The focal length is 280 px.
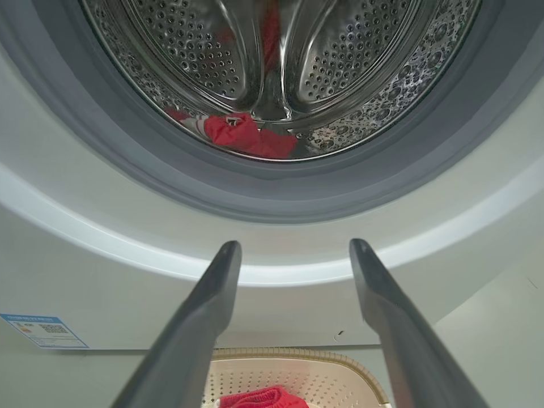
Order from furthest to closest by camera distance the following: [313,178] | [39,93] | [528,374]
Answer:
1. [528,374]
2. [313,178]
3. [39,93]

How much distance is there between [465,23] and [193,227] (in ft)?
0.870

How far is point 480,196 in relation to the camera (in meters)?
0.235

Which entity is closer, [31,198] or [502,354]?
[31,198]

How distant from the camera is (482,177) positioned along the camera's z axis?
8.72 inches

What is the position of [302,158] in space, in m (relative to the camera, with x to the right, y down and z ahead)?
(0.029, -0.042, 0.257)

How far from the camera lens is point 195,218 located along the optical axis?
0.827ft

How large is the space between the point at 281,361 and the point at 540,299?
705 millimetres

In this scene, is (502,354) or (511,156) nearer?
(511,156)

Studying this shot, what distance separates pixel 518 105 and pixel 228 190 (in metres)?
0.220

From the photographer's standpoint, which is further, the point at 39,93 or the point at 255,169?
the point at 255,169

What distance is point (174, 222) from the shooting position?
254mm

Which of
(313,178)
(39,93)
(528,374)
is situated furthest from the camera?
(528,374)

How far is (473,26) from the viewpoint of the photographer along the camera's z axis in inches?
6.95

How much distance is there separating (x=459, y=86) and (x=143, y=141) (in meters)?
0.230

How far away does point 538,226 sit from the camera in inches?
9.66

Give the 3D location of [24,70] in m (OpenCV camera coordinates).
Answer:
(-0.138, -0.075, 0.160)

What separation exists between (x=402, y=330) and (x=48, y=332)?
439mm

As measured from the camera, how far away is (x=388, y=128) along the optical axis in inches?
9.47

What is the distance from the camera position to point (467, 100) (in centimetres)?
18.6

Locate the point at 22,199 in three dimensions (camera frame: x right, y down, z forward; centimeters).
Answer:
(-18.7, -0.3, 21.4)

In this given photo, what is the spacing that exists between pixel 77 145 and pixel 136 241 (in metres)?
0.096

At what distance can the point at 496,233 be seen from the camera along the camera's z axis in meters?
0.251
